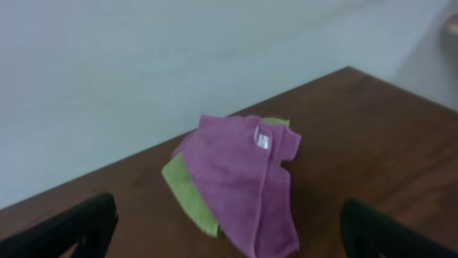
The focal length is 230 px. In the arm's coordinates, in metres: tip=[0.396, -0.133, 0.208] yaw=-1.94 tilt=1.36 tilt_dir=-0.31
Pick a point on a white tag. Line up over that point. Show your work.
White tag: at (261, 138)
Where the gripper would land: below the picture
Error right in the picture ≈ 0.008 m
Error up in the picture ≈ 0.236 m
Picture right, in the arm's axes = (cos(yaw), sin(yaw)) = (cos(-1.94), sin(-1.94)) = (-0.361, -0.933)
Picture up, in the arm's axes = (-sin(yaw), cos(yaw)) = (0.933, -0.361)
Move = error right × picture right + error up × picture up = 0.008 × (-0.361, -0.933) + 0.236 × (0.933, -0.361) = (0.217, -0.093) m
New position = tip + move = (0.396, -0.133) + (0.217, -0.093) = (0.613, -0.226) m
Length of the move = √(0.217² + (-0.093)²) = 0.236 m
Already lined up (within 0.02 m)? 0.236 ≥ 0.02, so no
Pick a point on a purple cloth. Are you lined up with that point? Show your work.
Purple cloth: at (240, 179)
Where the gripper would land: below the picture
Error right in the picture ≈ -0.030 m
Error up in the picture ≈ 0.160 m
Picture right, in the arm's axes = (cos(yaw), sin(yaw)) = (cos(-1.94), sin(-1.94)) = (-0.361, -0.933)
Picture up, in the arm's axes = (-sin(yaw), cos(yaw)) = (0.933, -0.361)
Move = error right × picture right + error up × picture up = -0.030 × (-0.361, -0.933) + 0.160 × (0.933, -0.361) = (0.160, -0.030) m
New position = tip + move = (0.396, -0.133) + (0.160, -0.030) = (0.556, -0.163) m
Length of the move = √(0.160² + (-0.030)²) = 0.163 m
Lined up (within 0.02 m)? 0.163 ≥ 0.02, so no
